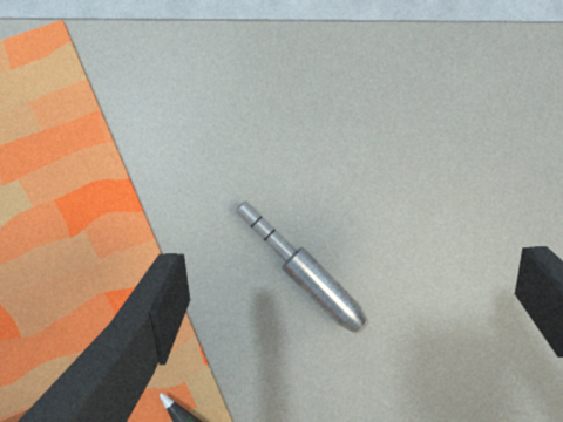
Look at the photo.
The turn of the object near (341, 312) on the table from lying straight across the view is 45 deg.
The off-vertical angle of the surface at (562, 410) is 90 deg.
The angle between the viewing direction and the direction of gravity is 5 deg.
